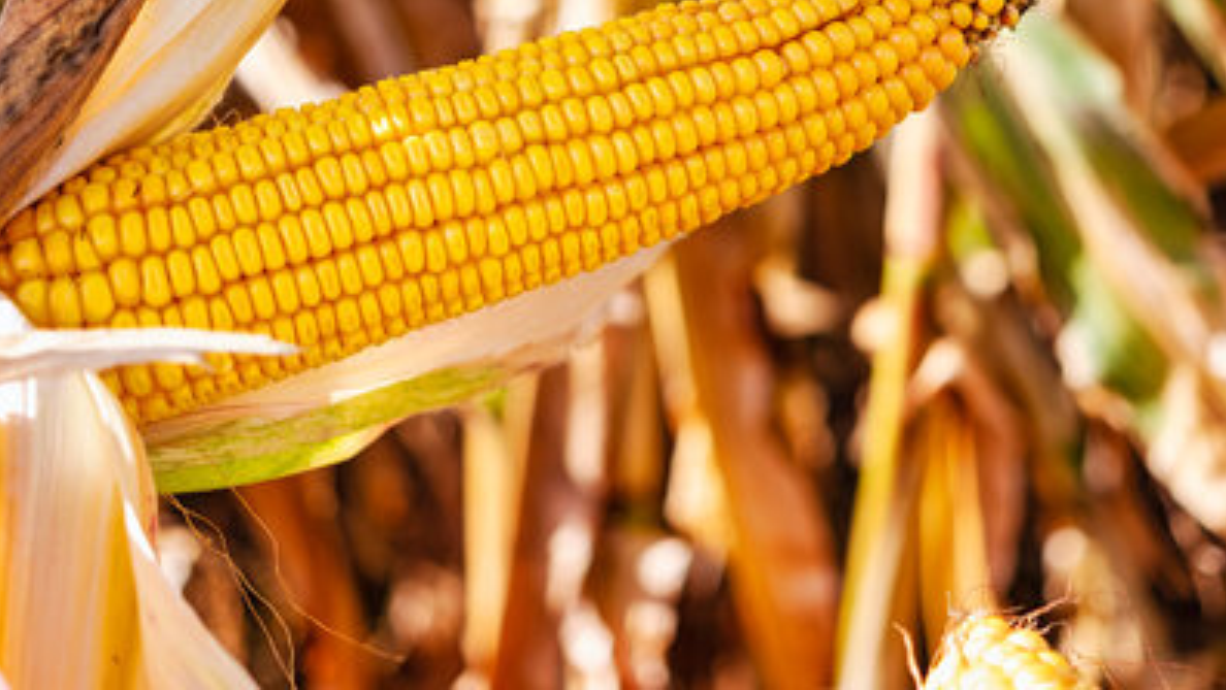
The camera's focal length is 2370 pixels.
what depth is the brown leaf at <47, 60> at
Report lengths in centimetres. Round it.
40 centimetres
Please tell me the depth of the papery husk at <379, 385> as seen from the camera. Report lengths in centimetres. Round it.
46 centimetres
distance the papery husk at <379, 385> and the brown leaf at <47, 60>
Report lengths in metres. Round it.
0.10 metres
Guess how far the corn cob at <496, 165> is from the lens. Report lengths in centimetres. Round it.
41 centimetres
